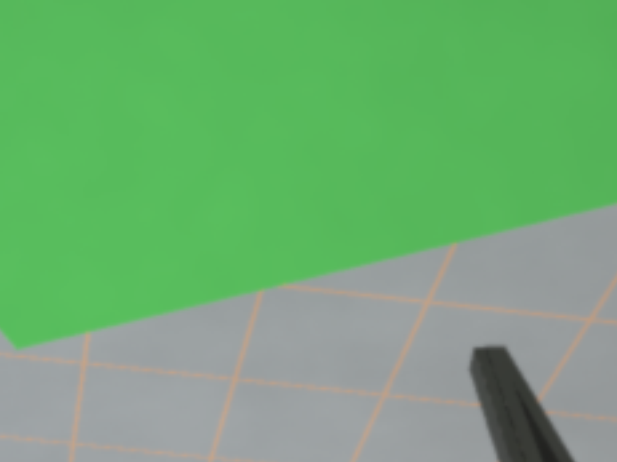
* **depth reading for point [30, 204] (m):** 0.272
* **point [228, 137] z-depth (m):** 0.259
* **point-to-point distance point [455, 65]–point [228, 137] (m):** 0.053
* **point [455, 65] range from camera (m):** 0.248
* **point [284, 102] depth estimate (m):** 0.253
